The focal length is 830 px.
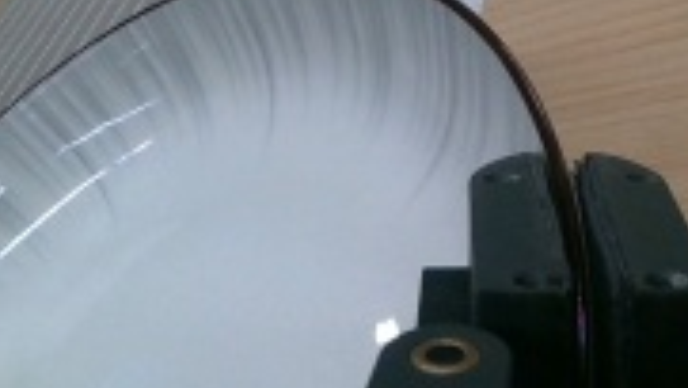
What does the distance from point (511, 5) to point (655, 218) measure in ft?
0.52

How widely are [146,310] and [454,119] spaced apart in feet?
0.28

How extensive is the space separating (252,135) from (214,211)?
0.02 m

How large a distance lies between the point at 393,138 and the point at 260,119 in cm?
3.8

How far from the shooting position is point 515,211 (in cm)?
9.0

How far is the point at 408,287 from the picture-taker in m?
0.16

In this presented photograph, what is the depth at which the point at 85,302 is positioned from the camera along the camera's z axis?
0.21 m

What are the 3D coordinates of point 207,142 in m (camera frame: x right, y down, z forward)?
(-0.031, -0.012, 0.203)

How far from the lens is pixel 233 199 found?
0.647ft

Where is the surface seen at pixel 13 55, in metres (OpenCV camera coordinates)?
(-0.150, -0.065, 0.412)

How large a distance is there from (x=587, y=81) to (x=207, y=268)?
0.324ft

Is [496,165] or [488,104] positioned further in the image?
[488,104]

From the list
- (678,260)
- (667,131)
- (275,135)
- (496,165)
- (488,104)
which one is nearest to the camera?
(678,260)

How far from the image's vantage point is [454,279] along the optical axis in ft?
0.29

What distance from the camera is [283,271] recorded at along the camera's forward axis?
0.18 metres

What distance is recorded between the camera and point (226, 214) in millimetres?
197

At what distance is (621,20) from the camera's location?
0.657ft

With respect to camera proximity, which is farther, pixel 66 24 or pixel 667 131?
pixel 66 24

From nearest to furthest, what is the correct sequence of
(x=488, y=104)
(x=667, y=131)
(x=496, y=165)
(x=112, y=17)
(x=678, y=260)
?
(x=678, y=260) → (x=496, y=165) → (x=488, y=104) → (x=667, y=131) → (x=112, y=17)

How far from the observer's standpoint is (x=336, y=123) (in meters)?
0.18

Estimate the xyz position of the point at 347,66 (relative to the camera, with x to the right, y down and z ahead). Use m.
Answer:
(0.001, -0.028, 0.181)

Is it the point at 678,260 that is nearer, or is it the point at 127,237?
the point at 678,260
